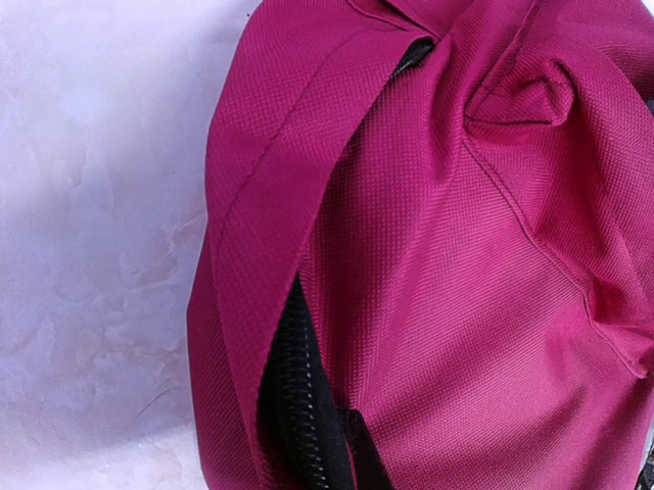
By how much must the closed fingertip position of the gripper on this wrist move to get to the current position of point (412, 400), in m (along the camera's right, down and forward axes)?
(0.026, -0.001, 0.013)

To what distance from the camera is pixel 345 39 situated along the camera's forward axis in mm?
99

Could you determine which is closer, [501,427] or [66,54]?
[66,54]

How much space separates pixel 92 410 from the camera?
100 millimetres

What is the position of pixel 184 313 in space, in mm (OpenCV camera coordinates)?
(-49, 23, 115)

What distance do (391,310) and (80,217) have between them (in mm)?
102

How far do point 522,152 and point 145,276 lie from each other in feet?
0.454

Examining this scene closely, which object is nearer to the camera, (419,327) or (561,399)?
(419,327)

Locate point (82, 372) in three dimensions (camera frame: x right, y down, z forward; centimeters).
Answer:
(-8.5, 4.4, 9.9)

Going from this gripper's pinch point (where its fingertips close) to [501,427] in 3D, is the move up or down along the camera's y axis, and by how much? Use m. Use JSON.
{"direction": "down", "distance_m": 0.022}

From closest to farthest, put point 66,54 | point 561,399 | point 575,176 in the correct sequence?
1. point 66,54
2. point 575,176
3. point 561,399

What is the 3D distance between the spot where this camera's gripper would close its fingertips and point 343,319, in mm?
31

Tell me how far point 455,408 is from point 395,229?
2.66 inches

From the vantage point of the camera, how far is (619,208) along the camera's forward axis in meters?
0.101

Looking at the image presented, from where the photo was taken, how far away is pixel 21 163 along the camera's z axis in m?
0.087

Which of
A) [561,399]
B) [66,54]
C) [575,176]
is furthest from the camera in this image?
[561,399]

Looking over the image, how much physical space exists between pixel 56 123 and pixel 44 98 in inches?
0.44

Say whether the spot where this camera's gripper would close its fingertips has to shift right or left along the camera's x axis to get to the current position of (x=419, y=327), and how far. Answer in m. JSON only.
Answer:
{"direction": "right", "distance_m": 0.028}

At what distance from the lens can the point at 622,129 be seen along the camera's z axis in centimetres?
8.9

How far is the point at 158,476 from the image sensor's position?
110 millimetres

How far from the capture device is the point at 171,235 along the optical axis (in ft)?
0.367

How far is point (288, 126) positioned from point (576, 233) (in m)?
0.119

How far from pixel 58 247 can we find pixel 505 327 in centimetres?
16.2

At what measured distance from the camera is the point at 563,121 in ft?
0.322

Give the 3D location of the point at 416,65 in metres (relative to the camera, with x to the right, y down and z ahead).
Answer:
(0.029, -0.060, 0.107)

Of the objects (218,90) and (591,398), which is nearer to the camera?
(218,90)

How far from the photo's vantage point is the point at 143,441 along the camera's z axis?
0.108 m
